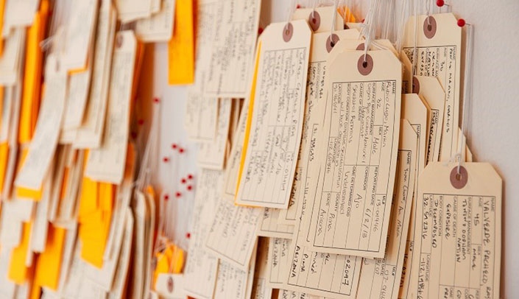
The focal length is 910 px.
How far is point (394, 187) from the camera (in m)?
0.535
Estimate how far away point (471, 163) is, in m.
0.514
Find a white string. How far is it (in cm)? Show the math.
Pixel: (467, 90)
Opposite edges: (458, 172), (471, 25)
Apparent size = sqrt((471 - 458)**2 + (172 - 25)**2) = 148 px
Real size ~ 8.6 cm
Distance = focal length * real size / apparent size = 910 * 8.6 / 148 = 52.9 cm
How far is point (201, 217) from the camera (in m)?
0.649
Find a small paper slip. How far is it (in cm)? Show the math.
Pixel: (358, 155)
Opposite edges: (347, 253), (368, 51)
Apparent size = sqrt((368 - 347)**2 + (253 - 51)**2) = 203 px
Real size ~ 12.0 cm
Distance = focal length * real size / apparent size = 910 * 12.0 / 203 = 53.8 cm
